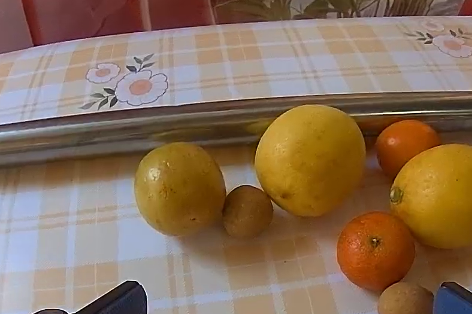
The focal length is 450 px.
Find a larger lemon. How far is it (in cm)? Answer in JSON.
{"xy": [309, 159], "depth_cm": 21.2}
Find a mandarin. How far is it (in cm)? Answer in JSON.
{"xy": [375, 252], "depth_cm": 20.1}
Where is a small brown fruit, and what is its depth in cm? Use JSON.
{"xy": [405, 306], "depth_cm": 19.1}
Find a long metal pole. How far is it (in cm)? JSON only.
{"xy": [238, 124], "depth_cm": 25.4}
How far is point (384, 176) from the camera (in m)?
0.266
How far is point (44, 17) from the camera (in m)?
0.592
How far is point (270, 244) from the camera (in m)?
0.232
